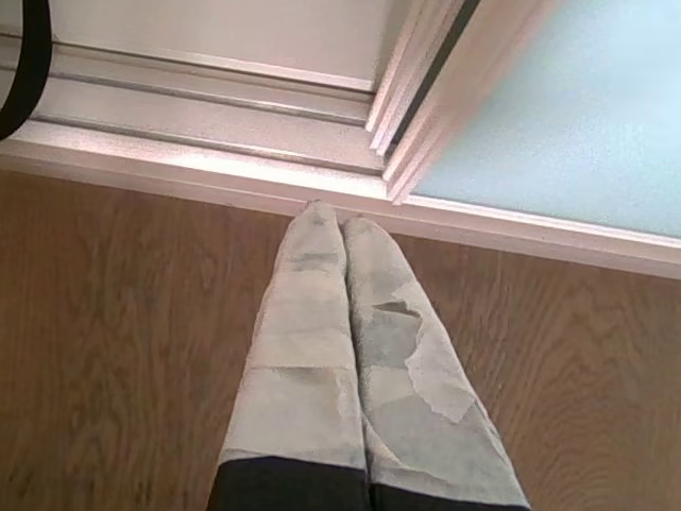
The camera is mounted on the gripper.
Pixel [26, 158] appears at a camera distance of 59.7 cm.
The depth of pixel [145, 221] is 63.6 cm.
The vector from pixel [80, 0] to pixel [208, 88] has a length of 13.8 cm.
